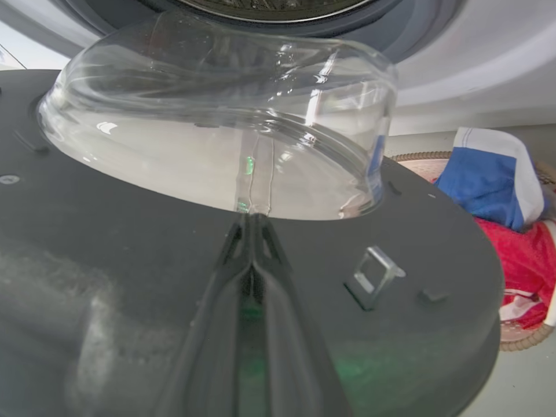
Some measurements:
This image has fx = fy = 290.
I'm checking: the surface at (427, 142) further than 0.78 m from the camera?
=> No
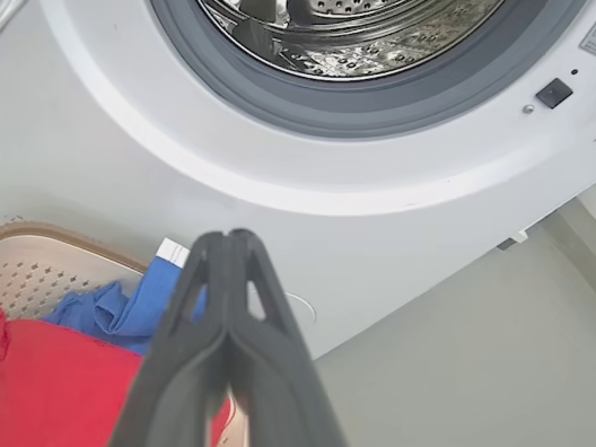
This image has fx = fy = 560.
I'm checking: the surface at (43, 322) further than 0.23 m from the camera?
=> Yes
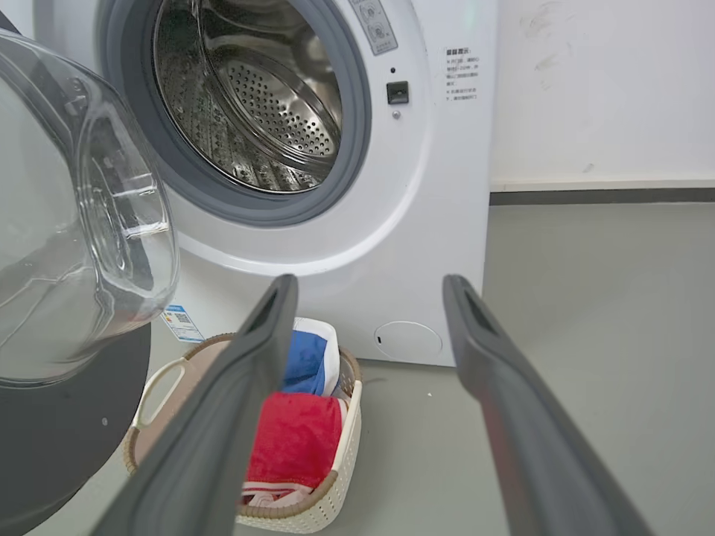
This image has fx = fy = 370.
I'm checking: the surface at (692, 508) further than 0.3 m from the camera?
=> Yes
